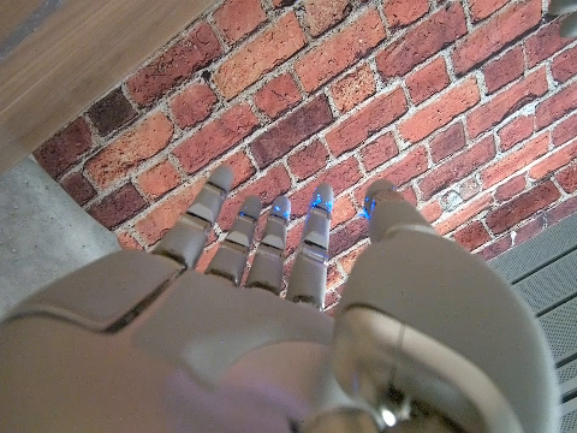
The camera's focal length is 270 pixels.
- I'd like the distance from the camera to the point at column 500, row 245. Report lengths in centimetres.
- 71.6 centimeters.
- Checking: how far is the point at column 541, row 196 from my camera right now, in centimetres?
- 70.3 centimeters.
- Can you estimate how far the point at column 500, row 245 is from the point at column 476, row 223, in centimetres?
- 8.4 centimeters.
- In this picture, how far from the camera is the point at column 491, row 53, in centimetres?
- 56.4 centimeters.
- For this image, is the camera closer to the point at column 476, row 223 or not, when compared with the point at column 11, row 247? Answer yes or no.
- No.
